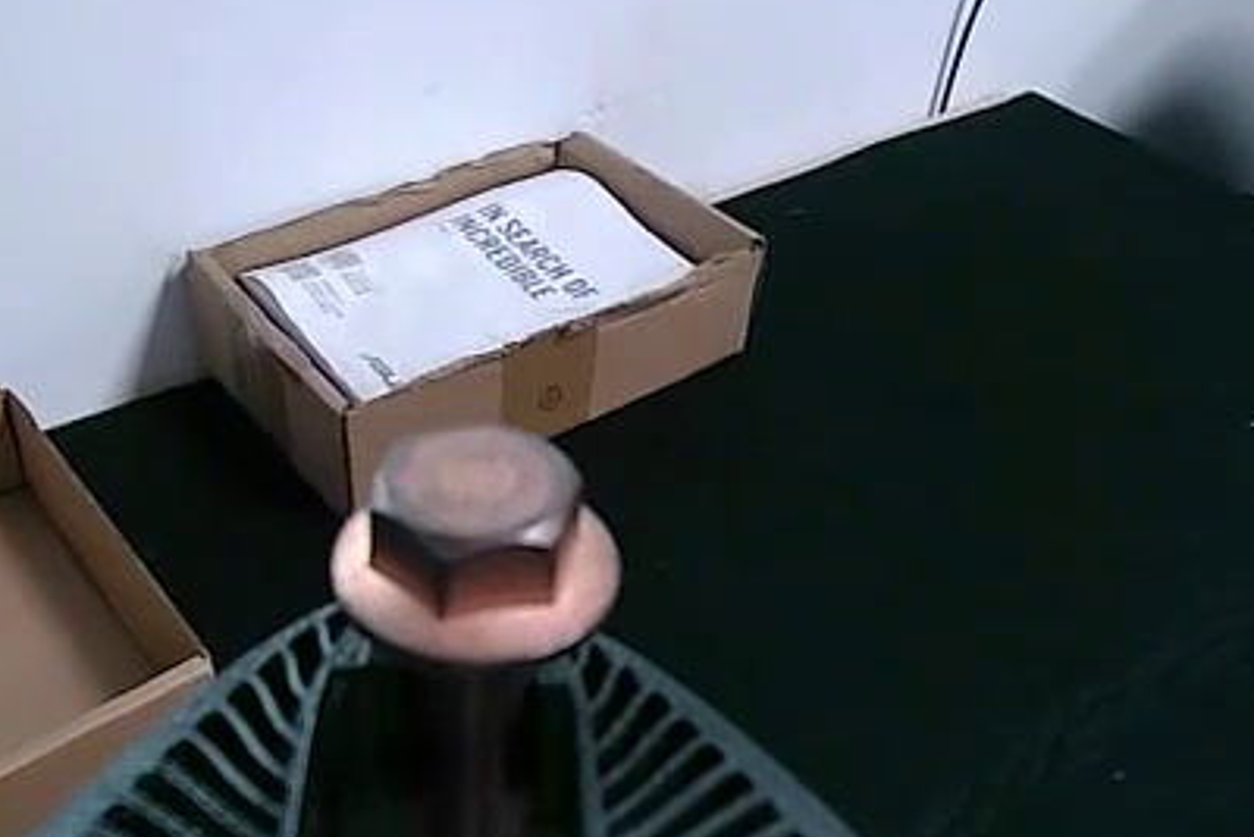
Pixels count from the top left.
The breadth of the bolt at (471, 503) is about 1.7 cm.
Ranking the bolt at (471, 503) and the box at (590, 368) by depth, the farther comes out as the box.
